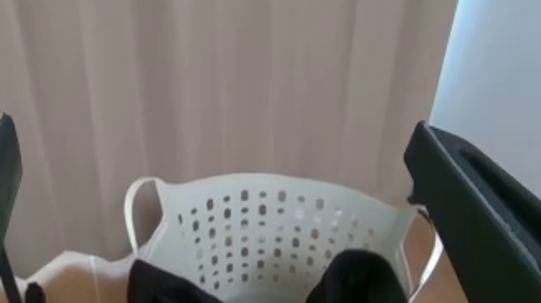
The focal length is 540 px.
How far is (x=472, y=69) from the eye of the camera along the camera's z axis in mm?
1224

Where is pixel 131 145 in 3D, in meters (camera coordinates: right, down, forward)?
(-0.298, -0.012, 1.114)

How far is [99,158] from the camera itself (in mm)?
1074

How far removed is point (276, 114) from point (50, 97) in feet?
1.603

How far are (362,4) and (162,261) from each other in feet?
2.175

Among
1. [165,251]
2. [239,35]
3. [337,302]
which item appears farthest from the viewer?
[239,35]

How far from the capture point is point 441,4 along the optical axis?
121.5 cm

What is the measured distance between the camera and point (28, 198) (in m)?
1.082

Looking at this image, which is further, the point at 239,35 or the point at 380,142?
the point at 380,142

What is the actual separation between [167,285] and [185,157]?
441 millimetres

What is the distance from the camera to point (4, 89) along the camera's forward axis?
96.5cm

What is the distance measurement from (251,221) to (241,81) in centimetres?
29.4

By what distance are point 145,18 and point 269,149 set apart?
42.5cm

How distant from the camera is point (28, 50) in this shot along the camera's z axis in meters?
0.975

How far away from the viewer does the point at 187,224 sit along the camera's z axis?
3.206 ft

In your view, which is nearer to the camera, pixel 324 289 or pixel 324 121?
pixel 324 289

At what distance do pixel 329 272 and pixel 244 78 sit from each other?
0.528 metres

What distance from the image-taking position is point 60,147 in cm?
108.8

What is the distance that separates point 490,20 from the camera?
115.4 cm

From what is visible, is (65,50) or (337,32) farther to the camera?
(337,32)

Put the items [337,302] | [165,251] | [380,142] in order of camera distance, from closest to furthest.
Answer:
1. [337,302]
2. [165,251]
3. [380,142]

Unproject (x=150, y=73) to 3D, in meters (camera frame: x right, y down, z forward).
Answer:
(-0.240, -0.157, 1.053)

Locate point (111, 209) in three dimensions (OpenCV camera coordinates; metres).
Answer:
(-0.353, 0.130, 1.148)
